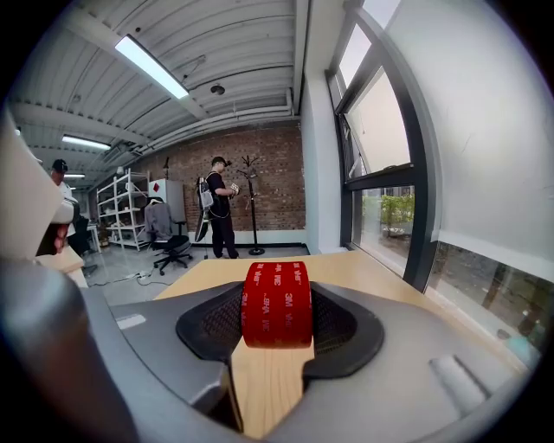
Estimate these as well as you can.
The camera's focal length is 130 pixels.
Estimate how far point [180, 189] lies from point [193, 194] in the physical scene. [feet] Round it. 1 ft
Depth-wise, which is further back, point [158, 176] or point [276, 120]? point [158, 176]
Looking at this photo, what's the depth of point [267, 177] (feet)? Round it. 8 ft
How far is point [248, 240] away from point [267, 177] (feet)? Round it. 4 ft
